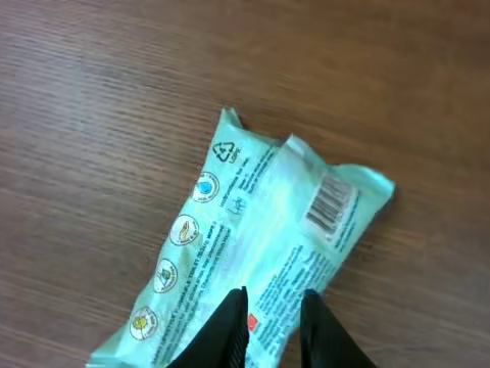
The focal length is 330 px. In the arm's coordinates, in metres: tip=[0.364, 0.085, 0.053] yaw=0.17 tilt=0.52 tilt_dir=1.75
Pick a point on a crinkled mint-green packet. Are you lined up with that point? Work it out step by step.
Crinkled mint-green packet: pixel (256, 267)
Where the gripper would land: (274, 279)
Error right in the image ≈ -0.007 m
Error up in the image ≈ 0.005 m
Image right, in the arm's axes = (cos(yaw), sin(yaw)) = (cos(0.17), sin(0.17)) = (0.986, 0.169)
Image up, in the arm's axes = (-sin(yaw), cos(yaw)) = (-0.169, 0.986)
Move = error right · image right + error up · image up = -0.007 · (0.986, 0.169) + 0.005 · (-0.169, 0.986) = (-0.008, 0.004) m
New position = tip + move = (0.364, 0.085) + (-0.008, 0.004) = (0.356, 0.089) m
Length of the move = √((-0.008)² + 0.004²) = 0.009 m
Lined up (within 0.02 m)? 0.009 < 0.02, so yes
